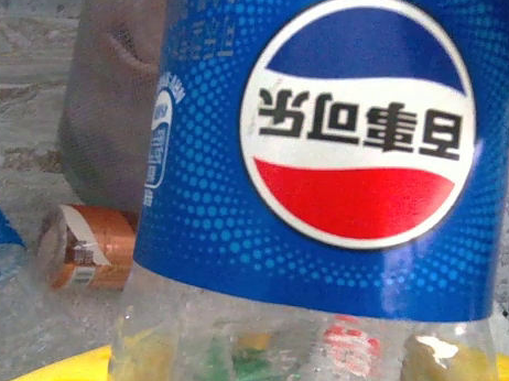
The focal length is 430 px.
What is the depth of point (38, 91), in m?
0.426
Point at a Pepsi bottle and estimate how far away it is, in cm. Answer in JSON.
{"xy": [307, 295], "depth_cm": 5.5}
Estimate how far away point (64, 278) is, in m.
0.283
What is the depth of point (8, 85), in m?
0.410
